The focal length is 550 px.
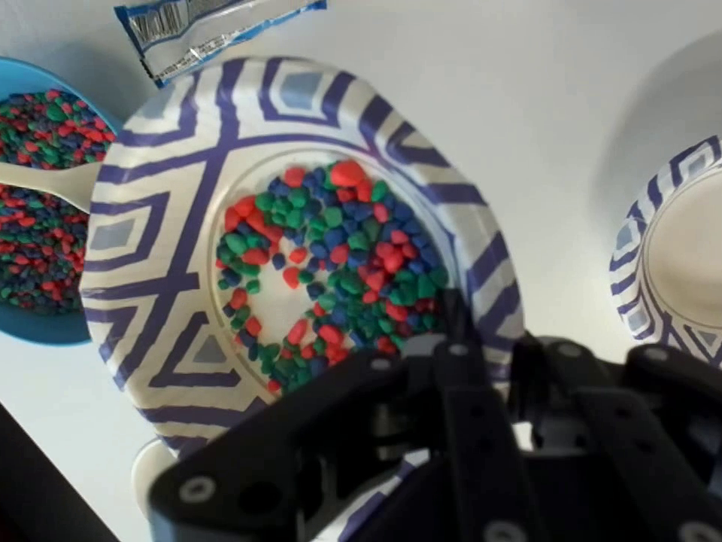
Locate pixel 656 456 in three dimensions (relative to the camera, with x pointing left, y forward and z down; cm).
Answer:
(-4.5, 8.4, 2.8)

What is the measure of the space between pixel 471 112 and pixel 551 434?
248 mm

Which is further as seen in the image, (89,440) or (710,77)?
(89,440)

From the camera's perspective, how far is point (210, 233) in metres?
0.206

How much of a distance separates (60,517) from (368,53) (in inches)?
31.44

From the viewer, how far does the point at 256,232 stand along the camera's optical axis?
206 mm

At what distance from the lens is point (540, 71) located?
31.3cm

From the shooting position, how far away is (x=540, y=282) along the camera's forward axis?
35.4cm

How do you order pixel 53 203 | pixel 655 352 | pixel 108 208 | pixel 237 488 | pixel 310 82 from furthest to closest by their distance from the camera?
pixel 53 203 → pixel 108 208 → pixel 310 82 → pixel 655 352 → pixel 237 488

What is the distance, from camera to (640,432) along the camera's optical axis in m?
0.090

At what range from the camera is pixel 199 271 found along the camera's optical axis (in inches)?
8.23

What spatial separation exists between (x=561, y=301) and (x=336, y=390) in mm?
280

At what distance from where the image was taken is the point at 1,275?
368mm

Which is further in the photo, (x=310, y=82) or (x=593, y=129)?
(x=593, y=129)

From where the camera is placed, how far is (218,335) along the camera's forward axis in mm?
214

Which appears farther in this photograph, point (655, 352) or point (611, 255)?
point (611, 255)

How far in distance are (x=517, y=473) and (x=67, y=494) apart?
874 mm

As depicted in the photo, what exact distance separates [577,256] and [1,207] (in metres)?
0.368

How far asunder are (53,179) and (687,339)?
1.255ft

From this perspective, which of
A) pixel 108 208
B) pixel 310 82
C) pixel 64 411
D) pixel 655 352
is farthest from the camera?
pixel 64 411

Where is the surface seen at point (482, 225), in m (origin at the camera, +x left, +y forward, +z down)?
(-0.031, 0.142, -0.012)

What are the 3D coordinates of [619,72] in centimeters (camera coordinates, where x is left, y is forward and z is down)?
(-14.3, 30.6, -11.0)

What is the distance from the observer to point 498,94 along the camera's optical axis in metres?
0.321
